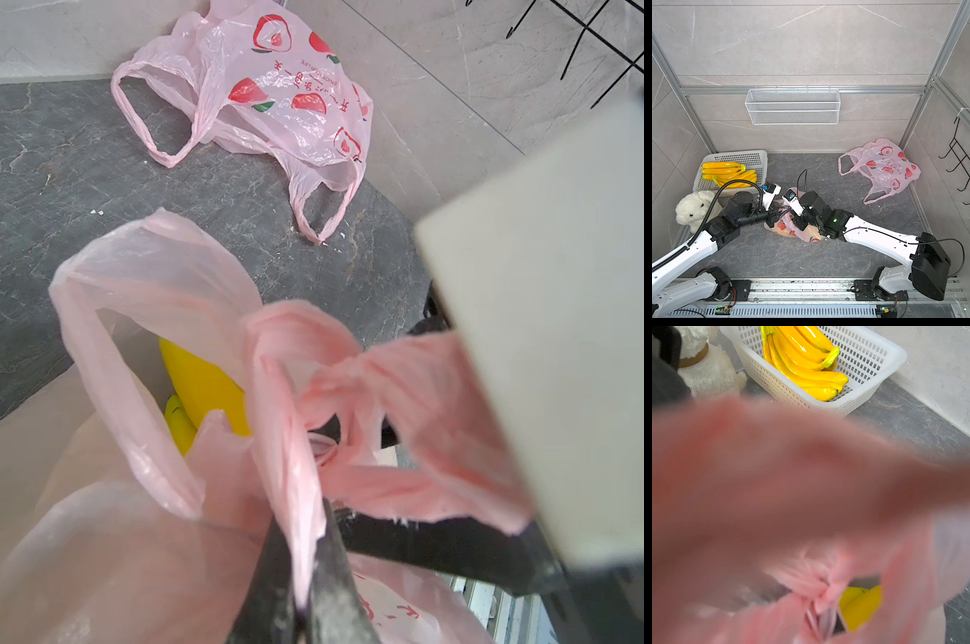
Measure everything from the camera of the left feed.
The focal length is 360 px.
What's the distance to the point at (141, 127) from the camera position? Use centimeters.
42

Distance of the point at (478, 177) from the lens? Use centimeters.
65

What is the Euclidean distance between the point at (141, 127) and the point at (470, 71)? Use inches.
20

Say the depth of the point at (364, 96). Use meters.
0.64

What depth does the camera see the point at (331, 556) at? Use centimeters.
7

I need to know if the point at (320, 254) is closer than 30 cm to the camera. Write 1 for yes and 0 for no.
0

